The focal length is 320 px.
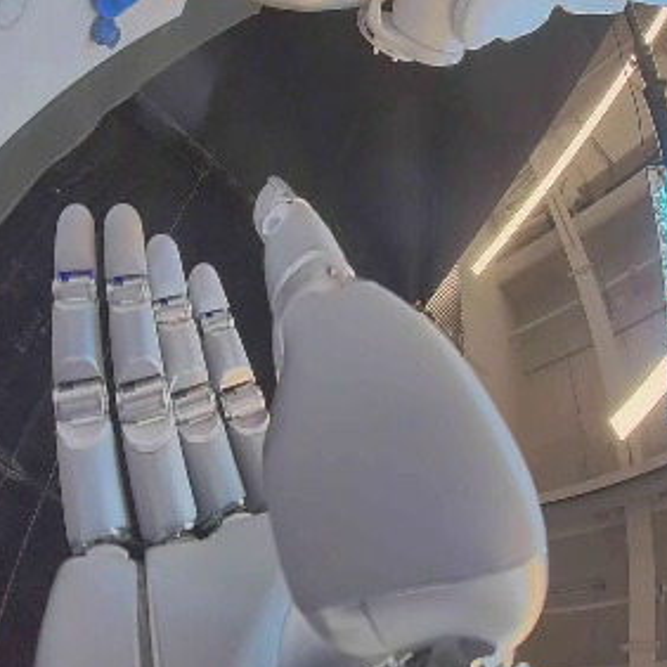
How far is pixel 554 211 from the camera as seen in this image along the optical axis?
7.407 ft

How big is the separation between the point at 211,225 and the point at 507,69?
1.179m

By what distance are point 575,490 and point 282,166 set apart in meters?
2.003

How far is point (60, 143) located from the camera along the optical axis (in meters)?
0.223

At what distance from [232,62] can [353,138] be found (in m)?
0.451

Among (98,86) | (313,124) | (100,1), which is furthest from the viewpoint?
(313,124)

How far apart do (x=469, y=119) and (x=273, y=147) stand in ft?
2.457

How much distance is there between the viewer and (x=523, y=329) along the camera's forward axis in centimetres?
251.5

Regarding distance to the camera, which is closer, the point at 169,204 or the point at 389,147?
the point at 169,204

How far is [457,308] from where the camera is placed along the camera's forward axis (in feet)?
6.632

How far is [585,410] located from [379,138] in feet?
7.547

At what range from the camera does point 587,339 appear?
7.215 feet

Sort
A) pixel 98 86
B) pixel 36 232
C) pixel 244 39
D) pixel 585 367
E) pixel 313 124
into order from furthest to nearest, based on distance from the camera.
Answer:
pixel 585 367, pixel 313 124, pixel 244 39, pixel 36 232, pixel 98 86

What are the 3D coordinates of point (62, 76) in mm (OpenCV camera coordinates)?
(-220, -169, 167)

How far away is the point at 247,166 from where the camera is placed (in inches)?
38.92

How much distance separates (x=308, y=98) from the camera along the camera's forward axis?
0.915 meters

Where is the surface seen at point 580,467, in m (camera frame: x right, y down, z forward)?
(1.806, 0.786, 1.867)

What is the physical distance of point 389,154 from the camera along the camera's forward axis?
1.084 meters

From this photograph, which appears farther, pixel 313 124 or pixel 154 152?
pixel 313 124

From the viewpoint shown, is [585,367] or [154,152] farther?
[585,367]

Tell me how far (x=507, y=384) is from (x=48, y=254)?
2750 millimetres

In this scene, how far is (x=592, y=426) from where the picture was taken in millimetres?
1940

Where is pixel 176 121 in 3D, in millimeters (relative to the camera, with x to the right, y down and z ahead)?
(-488, -533, 835)
